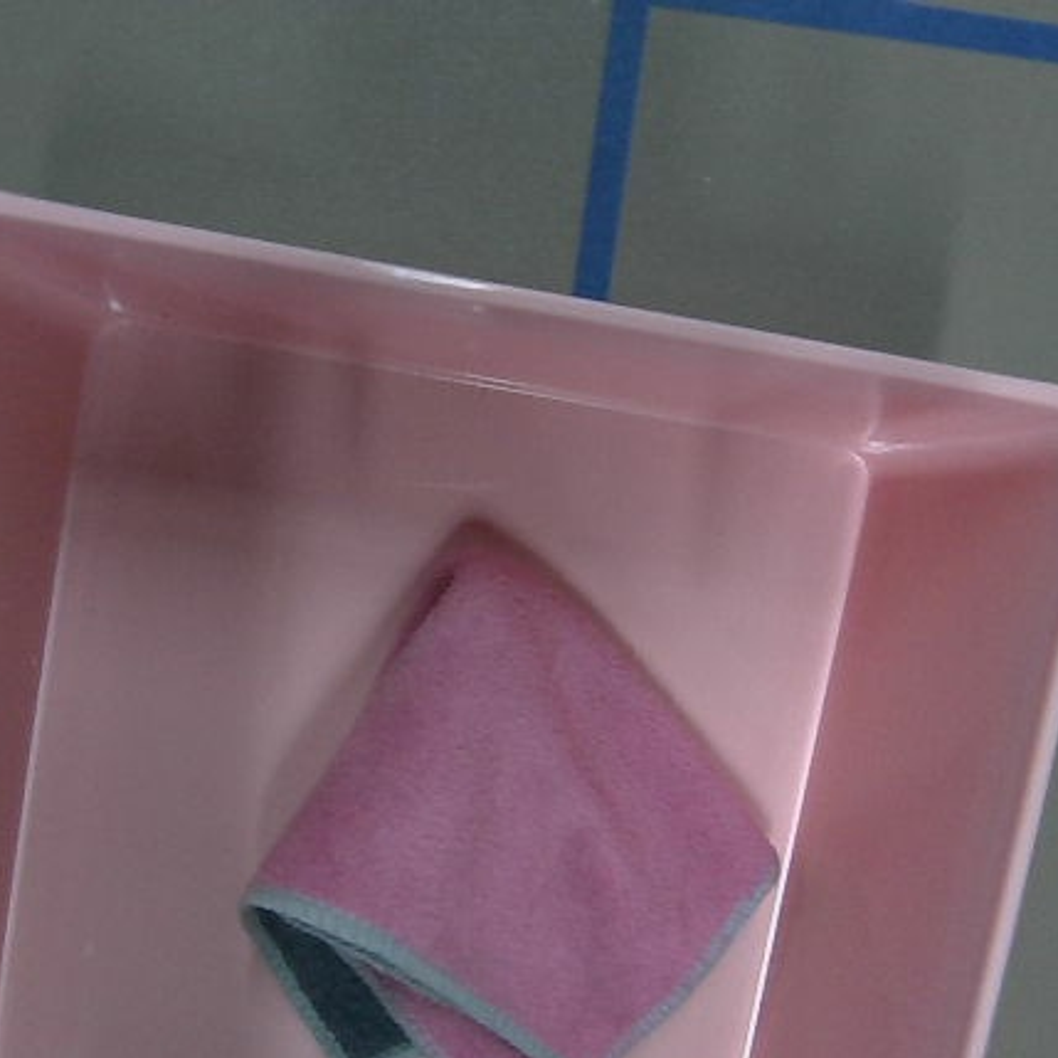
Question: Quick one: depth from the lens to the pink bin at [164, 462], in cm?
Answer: roughly 31.7 centimeters

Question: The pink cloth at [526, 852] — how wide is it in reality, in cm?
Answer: roughly 13.8 centimeters

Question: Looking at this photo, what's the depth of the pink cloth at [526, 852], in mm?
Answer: roughly 312 millimeters

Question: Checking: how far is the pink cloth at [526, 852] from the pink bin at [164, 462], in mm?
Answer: roughly 147 millimeters

